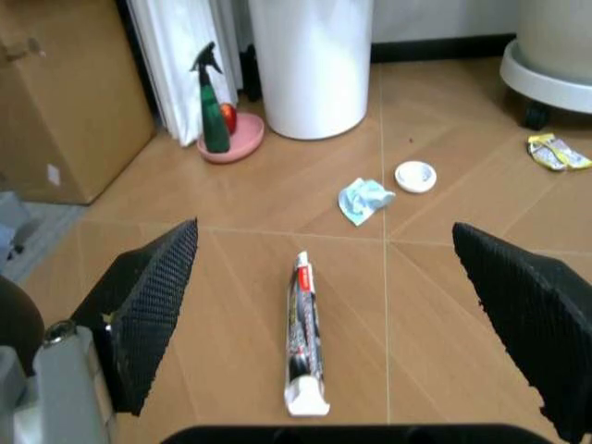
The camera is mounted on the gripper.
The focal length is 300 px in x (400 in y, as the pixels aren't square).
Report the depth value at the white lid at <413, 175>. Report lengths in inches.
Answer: 28.6 inches
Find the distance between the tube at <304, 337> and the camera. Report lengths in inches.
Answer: 18.3 inches
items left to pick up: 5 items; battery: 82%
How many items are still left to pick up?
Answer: 5 items
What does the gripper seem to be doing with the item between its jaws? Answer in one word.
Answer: Grasping
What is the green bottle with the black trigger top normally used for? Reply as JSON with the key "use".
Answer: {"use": "spraying liquid"}
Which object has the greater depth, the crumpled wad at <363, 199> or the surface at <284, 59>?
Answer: the surface at <284, 59>
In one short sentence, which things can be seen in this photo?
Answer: A tube, a crumpled light-blue wad, a round white lid, a yellow wrapper, a spray bottle, a red fruit on a pink dish, a cardboard box and large pale containers are in view.
